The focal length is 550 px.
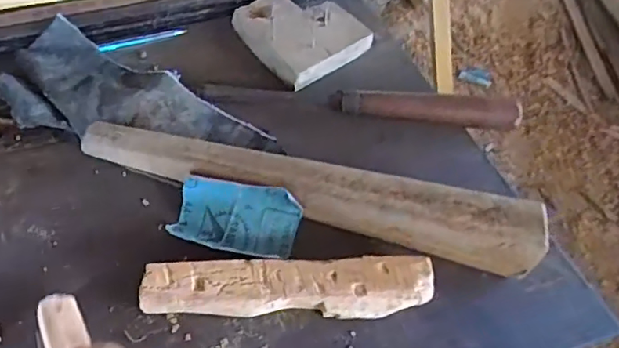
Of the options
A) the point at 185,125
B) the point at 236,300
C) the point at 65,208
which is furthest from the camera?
the point at 185,125

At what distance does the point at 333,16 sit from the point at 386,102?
127 mm

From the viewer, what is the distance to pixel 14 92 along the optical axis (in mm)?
464

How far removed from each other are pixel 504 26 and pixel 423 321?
5.659 ft

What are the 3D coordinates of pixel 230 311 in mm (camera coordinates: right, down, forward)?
(-56, 96, 386)

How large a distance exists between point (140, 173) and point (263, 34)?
20.6 centimetres

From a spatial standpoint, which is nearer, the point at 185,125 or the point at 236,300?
the point at 236,300

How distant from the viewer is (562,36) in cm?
192.9

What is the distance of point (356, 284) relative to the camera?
40.9 centimetres

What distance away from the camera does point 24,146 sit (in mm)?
460

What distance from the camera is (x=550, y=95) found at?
1775mm

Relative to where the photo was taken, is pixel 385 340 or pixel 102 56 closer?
pixel 385 340

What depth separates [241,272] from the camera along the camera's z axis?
399 mm

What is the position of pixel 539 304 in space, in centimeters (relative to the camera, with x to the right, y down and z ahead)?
(16.8, 9.7, 44.6)

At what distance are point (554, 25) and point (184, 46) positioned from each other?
5.613 feet

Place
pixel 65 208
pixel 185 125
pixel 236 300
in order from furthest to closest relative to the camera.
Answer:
pixel 185 125 > pixel 65 208 > pixel 236 300

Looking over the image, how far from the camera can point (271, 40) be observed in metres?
0.558

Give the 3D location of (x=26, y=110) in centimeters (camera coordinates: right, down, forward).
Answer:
(-25.1, -5.6, 46.0)

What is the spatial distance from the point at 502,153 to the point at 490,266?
127.2 cm

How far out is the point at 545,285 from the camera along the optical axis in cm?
45.7

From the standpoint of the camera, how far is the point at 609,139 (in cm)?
169.7

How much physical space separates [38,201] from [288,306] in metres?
0.219
